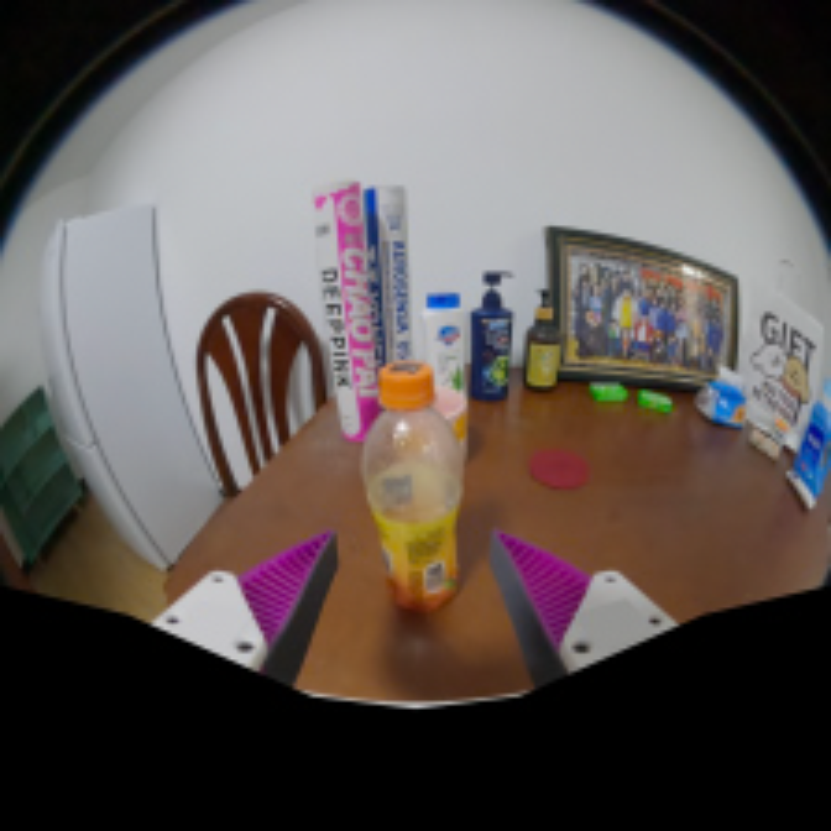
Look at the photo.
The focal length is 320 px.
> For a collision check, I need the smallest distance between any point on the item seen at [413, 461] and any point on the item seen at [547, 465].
8.1 in
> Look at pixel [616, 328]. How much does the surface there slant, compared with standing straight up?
11 degrees
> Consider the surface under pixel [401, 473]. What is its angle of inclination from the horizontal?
74 degrees
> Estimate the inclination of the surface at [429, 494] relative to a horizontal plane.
85 degrees
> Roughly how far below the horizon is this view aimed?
28 degrees
